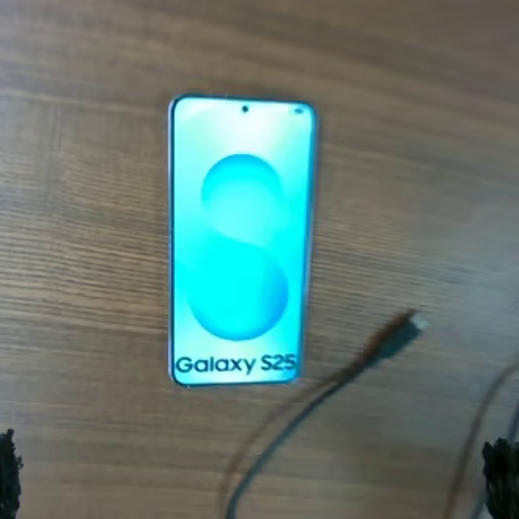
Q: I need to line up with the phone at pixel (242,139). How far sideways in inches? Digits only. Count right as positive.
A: -0.4
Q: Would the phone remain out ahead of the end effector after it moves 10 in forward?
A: no
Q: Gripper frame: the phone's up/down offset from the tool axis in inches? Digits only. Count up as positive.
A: 1.1
